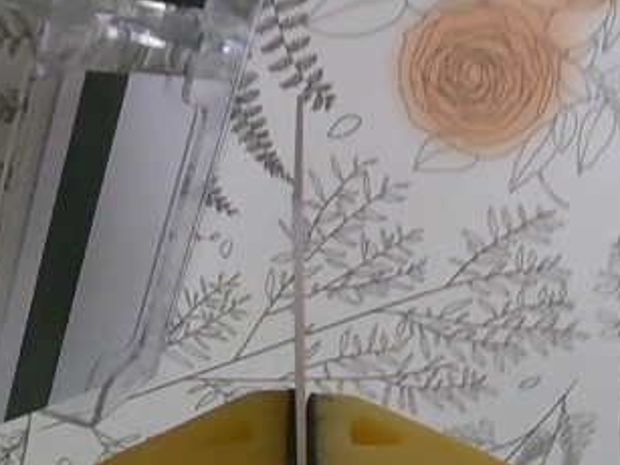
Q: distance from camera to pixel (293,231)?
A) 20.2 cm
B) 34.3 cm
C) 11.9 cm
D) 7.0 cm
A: A) 20.2 cm
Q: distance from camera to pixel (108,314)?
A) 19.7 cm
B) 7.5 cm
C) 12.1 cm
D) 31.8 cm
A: A) 19.7 cm
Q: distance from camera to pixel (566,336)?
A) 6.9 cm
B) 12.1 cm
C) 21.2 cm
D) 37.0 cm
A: C) 21.2 cm
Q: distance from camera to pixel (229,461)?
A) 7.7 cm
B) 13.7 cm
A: A) 7.7 cm
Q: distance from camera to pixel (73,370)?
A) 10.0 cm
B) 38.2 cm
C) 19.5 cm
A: C) 19.5 cm
